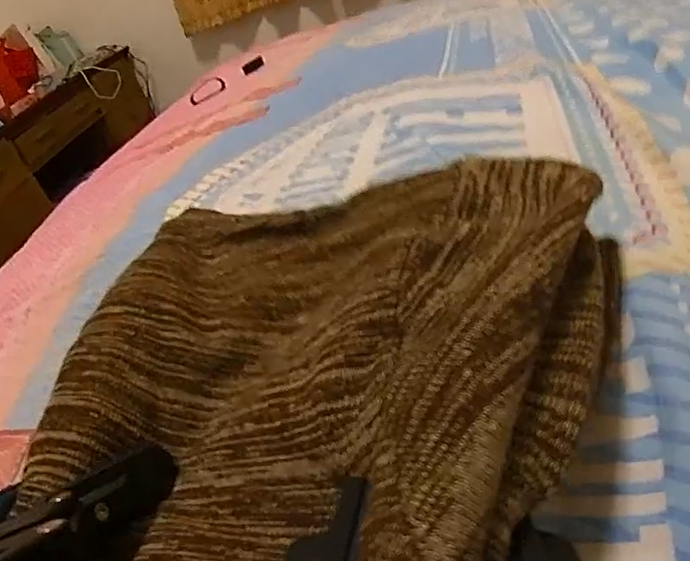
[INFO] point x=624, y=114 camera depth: 28.2 cm
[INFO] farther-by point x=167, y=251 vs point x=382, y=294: 8.7 cm
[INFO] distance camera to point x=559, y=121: 30.3 cm
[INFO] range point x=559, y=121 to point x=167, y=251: 23.7 cm
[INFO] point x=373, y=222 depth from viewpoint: 20.4 cm
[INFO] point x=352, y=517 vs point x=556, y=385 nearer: point x=352, y=517
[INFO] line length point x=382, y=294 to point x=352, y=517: 7.9 cm
